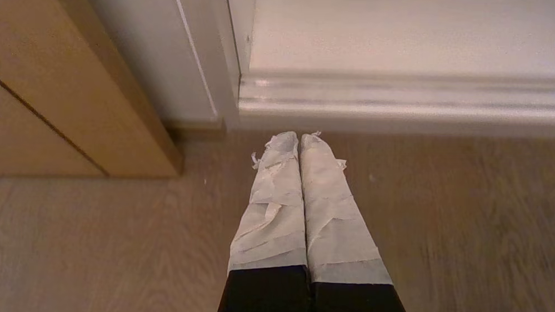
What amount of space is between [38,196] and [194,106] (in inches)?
15.49

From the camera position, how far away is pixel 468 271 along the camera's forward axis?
2.213 feet

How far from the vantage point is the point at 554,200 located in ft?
2.400

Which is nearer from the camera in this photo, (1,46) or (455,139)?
(1,46)

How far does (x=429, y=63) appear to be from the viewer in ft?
2.559

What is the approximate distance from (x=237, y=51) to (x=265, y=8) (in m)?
0.190

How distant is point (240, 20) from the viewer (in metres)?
0.661

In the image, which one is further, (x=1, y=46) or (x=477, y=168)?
(x=477, y=168)

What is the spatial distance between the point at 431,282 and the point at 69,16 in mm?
691

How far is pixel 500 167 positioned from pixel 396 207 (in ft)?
0.783

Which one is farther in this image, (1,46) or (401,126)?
(401,126)

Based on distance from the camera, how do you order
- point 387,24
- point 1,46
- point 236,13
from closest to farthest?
point 1,46 → point 236,13 → point 387,24

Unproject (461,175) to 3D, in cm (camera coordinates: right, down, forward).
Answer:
(37.4, 4.1, 75.4)

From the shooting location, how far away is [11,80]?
44.2 cm

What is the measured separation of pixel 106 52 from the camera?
0.425 metres

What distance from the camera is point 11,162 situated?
0.684m

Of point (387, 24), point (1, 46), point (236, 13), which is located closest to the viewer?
point (1, 46)

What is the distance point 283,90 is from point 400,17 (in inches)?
12.78

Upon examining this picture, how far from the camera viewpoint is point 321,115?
2.481ft

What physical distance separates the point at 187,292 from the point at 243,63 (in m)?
0.472

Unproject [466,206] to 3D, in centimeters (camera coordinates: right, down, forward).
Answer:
(37.1, 10.0, 72.6)

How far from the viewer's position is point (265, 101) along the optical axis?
75.4cm

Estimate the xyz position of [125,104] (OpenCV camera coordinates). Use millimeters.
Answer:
(-211, -71, 492)
